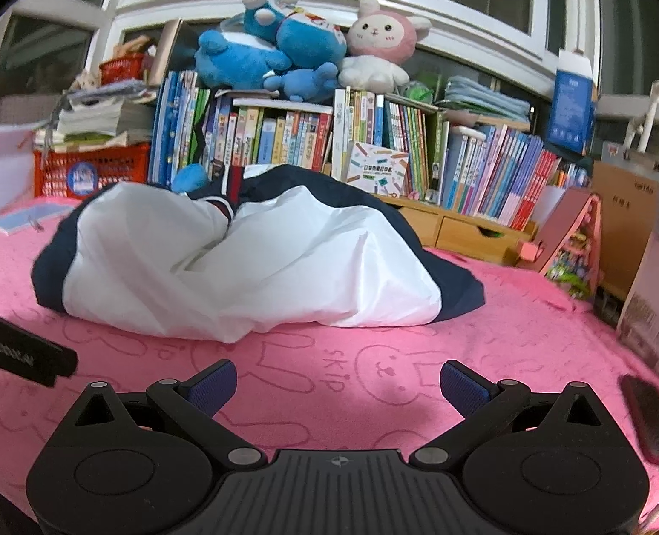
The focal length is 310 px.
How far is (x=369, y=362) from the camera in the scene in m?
0.261

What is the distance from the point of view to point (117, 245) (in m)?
0.199

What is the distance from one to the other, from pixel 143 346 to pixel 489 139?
0.687 meters

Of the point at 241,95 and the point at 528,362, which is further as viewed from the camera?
the point at 241,95

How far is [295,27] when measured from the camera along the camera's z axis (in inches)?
19.23

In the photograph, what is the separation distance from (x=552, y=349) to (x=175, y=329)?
0.423m

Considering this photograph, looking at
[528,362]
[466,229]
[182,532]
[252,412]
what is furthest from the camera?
[466,229]

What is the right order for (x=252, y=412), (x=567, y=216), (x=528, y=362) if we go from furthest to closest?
(x=567, y=216) > (x=528, y=362) > (x=252, y=412)

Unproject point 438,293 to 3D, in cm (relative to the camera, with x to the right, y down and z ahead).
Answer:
(11.1, 2.5, 31.0)

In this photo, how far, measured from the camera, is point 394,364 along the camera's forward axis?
0.264 meters

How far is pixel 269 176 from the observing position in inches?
16.91

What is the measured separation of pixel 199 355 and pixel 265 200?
0.242 meters

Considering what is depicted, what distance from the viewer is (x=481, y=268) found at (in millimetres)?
559

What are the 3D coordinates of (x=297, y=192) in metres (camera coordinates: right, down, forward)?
(-0.037, -0.086, 0.355)

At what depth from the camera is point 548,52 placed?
1.910 feet

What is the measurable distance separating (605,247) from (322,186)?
58.2cm

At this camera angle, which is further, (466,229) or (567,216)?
(466,229)

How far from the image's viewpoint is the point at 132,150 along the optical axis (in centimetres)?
51.3

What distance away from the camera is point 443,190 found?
634 mm

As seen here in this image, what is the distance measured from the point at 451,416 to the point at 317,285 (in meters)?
0.147

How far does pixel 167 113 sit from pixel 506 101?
2.412 ft

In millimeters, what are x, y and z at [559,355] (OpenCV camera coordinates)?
(296, 108, 319)

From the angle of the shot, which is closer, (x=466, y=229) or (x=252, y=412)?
(x=252, y=412)
